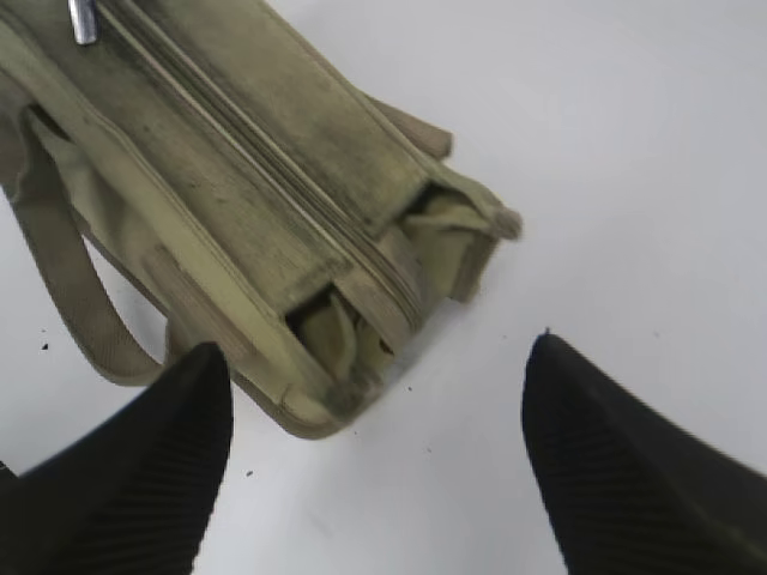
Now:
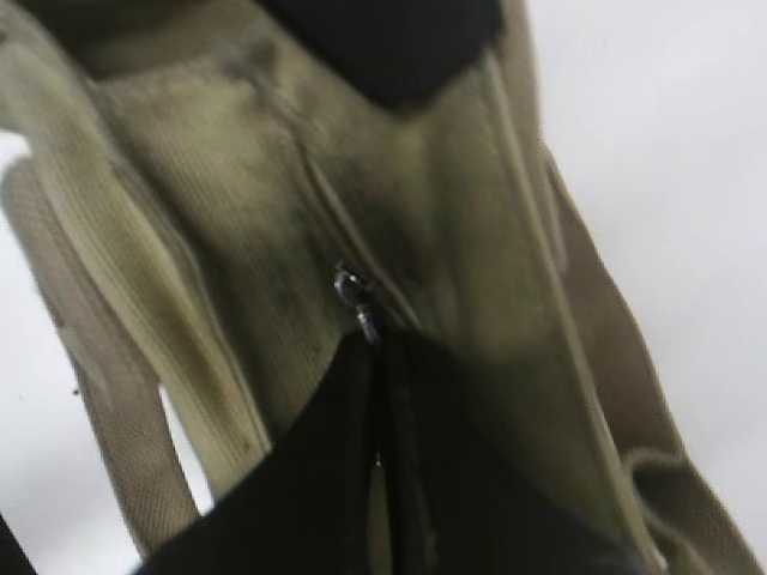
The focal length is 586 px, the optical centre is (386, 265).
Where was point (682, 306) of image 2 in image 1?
[460, 131]
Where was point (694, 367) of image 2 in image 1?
[480, 163]
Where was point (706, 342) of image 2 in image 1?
[482, 147]
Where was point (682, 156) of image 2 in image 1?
[431, 47]
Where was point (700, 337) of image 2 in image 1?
[478, 145]
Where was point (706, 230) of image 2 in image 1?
[460, 84]
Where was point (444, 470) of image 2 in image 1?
on the gripper
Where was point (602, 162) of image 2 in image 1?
[382, 63]
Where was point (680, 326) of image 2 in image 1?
[463, 143]
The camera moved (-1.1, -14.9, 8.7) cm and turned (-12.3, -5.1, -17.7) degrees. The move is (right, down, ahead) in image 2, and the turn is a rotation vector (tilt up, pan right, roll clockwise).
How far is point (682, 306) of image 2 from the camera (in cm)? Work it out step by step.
Match in image 1: (460, 131)
Lens distortion: small
With the camera's turn undone = (460, 131) rotated by (12.3, 5.1, 17.7) degrees = (582, 29)
Disparity in y = 29 - 306 = -277 px
Pixels from centre = 29 - 265 = -236 px
Depth = (focal length * move down - pixels from centre * move ahead) / disparity = (586 * (-14.9) - (-236) * 8.7) / (-277) = (-8731.4 - (-2053.2)) / (-277) = -6678.2 / (-277) = 24.1 cm
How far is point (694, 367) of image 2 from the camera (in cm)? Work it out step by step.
Match in image 1: (480, 163)
Lens distortion: small
With the camera's turn undone = (480, 163) rotated by (12.3, 5.1, 17.7) degrees = (590, 70)
Disparity in y = 70 - 367 = -297 px
Pixels from centre = 70 - 265 = -195 px
Depth = (focal length * move down - pixels from centre * move ahead) / disparity = (586 * (-14.9) - (-195) * 8.7) / (-297) = (-8731.4 - (-1696.5)) / (-297) = -7034.9 / (-297) = 23.7 cm
